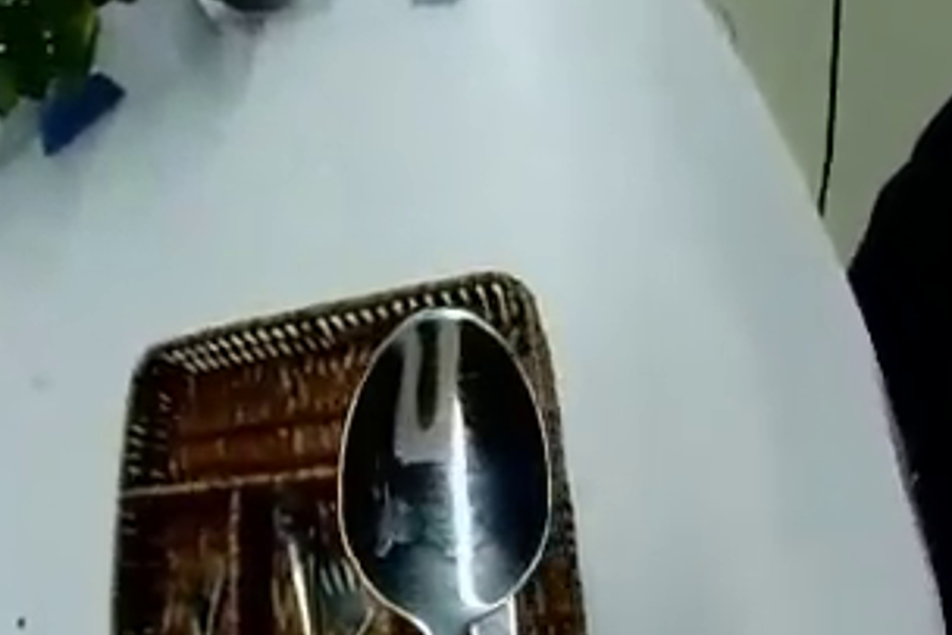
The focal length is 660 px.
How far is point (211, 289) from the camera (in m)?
0.47
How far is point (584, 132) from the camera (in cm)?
43.9
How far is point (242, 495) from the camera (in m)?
0.34
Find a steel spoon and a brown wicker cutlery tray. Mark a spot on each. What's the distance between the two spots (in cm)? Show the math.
Steel spoon: pixel (443, 495), depth: about 12.1 cm
Brown wicker cutlery tray: pixel (186, 495), depth: about 35.5 cm
Offset across the image: about 15.8 cm
Depth offset = 35.5 - 12.1 = 23.4 cm
Distance = sqrt(offset across the image^2 + depth offset^2) = sqrt(15.8^2 + 23.4^2) = 28.2 cm
